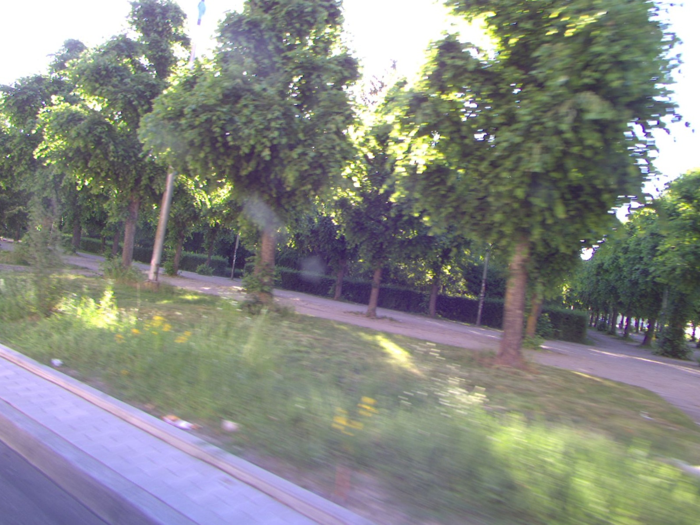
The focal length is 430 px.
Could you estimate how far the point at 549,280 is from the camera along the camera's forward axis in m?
13.8

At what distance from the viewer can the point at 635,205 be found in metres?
7.95

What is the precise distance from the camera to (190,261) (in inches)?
1779

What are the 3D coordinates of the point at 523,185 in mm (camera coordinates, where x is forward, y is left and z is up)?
(6777, -2747, 1165)

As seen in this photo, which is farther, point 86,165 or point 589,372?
point 86,165

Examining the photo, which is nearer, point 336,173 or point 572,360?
point 336,173

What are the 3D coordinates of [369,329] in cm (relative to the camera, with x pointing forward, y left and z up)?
(1224, -56, -184)

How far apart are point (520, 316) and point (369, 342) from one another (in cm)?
320

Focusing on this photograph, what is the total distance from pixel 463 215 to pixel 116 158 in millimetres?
11741

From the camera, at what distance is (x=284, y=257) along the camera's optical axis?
128 feet

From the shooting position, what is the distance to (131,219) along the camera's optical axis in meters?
15.7

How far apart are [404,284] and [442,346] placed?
22154mm

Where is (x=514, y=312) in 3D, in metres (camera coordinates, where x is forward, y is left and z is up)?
(8.32, -3.23, -0.94)

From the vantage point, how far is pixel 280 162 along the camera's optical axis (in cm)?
1036

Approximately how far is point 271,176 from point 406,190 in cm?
374

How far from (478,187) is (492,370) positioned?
3.56m

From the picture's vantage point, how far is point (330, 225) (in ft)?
83.0

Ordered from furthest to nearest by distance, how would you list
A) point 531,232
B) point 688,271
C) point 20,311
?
point 688,271 → point 531,232 → point 20,311

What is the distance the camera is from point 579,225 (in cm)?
806

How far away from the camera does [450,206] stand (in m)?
8.79

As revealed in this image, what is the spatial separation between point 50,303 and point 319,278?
2834cm

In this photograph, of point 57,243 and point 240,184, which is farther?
point 240,184

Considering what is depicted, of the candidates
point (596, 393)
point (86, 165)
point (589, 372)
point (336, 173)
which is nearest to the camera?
point (596, 393)
